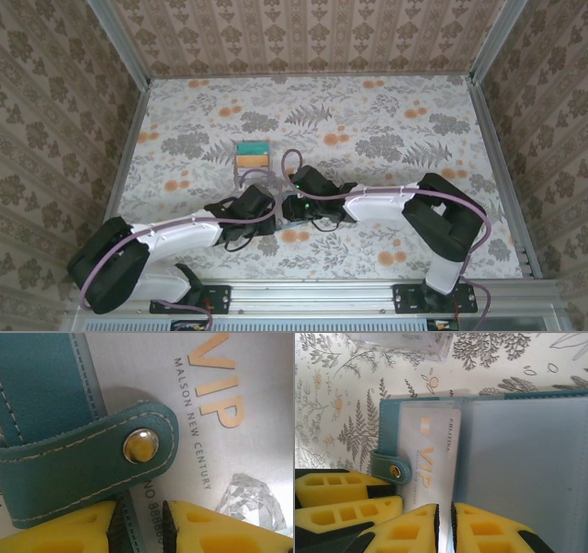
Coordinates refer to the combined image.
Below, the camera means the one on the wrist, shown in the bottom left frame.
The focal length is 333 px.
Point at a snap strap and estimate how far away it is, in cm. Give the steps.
Position in the image: (91, 466)
Edges: (0, 487), (177, 431)
Size in pixels = sqrt((177 - 0)**2 + (487 - 431)**2) = 186 px
True size ~ 4.6 cm
Depth = focal length * true size / size in pixels = 333 * 4.6 / 186 = 8.2 cm
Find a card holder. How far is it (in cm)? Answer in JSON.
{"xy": [23, 359], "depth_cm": 8.1}
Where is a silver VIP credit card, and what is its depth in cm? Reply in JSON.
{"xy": [202, 334], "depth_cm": 9.0}
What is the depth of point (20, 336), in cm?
8.1
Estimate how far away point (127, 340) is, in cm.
8.6
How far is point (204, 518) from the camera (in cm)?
7.7
